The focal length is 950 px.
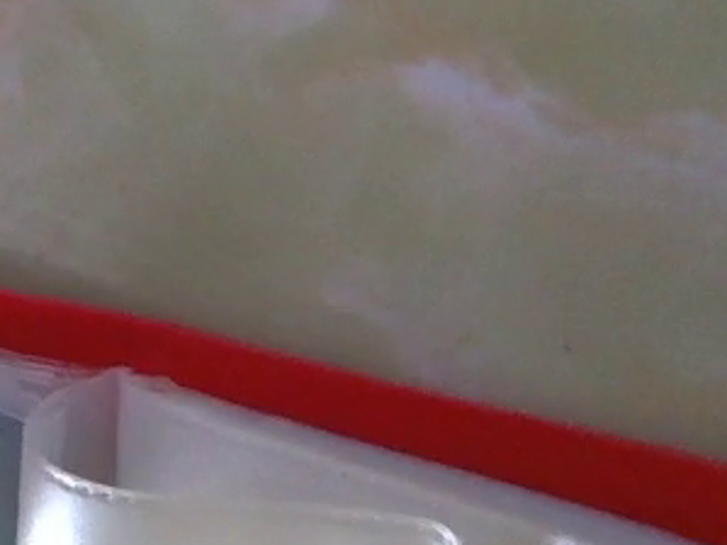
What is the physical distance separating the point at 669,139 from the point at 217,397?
5.1 centimetres

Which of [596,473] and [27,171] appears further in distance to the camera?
[27,171]

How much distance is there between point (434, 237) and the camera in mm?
94

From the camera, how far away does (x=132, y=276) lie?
10.9 cm

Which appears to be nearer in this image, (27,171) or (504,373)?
(504,373)

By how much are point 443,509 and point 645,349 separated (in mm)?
23

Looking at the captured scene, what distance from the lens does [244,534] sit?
3.81 inches

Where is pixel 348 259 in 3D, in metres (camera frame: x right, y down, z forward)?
(-0.002, -0.001, 0.098)

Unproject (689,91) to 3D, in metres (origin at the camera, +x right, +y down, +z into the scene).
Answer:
(0.026, -0.015, 0.084)

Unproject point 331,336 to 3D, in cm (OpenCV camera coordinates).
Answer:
(-0.3, 0.7, 10.0)

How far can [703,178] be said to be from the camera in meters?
0.084

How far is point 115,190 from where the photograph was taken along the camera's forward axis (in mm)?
109

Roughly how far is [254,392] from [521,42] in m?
0.044

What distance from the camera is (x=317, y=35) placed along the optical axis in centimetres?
9.7

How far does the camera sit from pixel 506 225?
91 millimetres

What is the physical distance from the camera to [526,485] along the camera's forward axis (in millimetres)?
90

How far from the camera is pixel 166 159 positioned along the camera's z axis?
0.346ft

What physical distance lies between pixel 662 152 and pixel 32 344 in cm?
7.3

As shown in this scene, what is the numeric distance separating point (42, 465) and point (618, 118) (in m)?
0.068

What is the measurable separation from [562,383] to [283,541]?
3.2 cm

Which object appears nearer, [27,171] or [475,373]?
[475,373]
